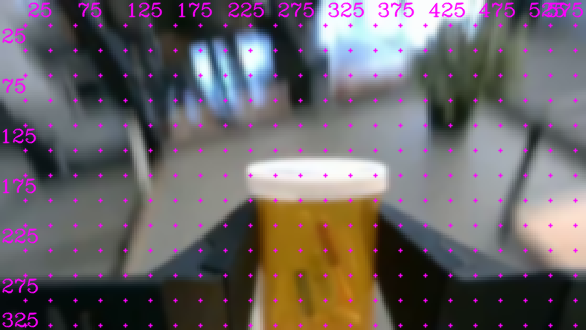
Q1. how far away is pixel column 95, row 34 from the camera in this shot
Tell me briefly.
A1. Approximately 0.551 metres.

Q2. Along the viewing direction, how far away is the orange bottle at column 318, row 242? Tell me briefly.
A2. That's 0.083 metres.

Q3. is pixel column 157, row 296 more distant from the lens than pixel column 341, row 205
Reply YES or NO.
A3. NO

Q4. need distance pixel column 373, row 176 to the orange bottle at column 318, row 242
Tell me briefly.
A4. Somewhere around 0.024 metres.

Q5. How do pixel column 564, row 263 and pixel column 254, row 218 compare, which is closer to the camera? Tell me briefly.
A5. It looks like pixel column 254, row 218 is nearer.

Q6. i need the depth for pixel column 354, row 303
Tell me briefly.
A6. I'd say 0.085 metres.

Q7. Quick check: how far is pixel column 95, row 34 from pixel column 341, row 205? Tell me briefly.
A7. 0.655 metres or so.

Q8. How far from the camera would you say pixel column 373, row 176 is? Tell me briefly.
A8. It's 0.083 metres away.

